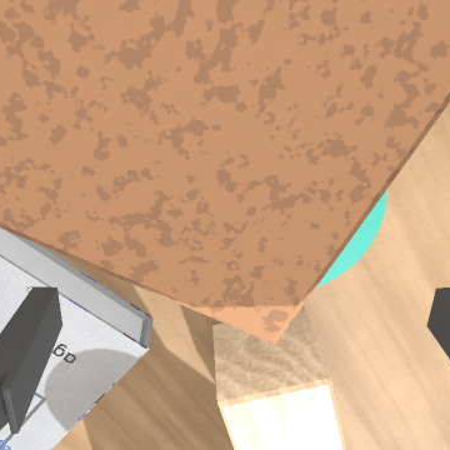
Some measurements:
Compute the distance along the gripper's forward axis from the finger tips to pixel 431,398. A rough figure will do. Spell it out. Four centimetres.
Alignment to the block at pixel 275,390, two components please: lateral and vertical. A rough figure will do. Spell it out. One centimetre right and three centimetres down.
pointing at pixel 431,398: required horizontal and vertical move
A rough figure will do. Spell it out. Seven centimetres right and seven centimetres down.
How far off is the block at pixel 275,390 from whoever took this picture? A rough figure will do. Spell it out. Twelve centimetres.
